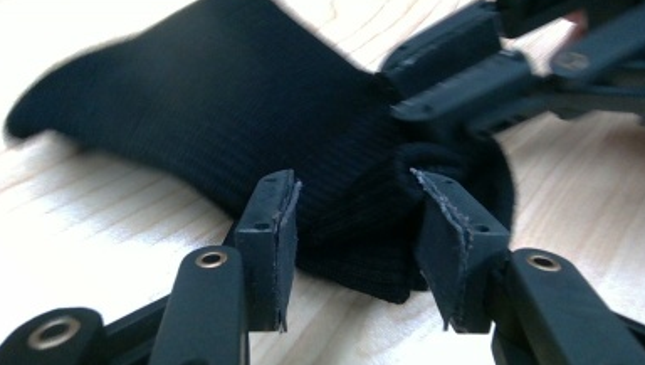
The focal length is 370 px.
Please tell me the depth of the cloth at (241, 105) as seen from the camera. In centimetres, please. 10.5 cm
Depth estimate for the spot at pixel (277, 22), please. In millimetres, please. 123 mm
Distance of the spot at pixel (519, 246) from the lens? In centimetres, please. 13.3 cm
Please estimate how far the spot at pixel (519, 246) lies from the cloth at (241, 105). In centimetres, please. 11.0 cm
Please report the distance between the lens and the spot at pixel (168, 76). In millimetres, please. 106 mm
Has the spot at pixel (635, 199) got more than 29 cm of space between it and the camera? nope
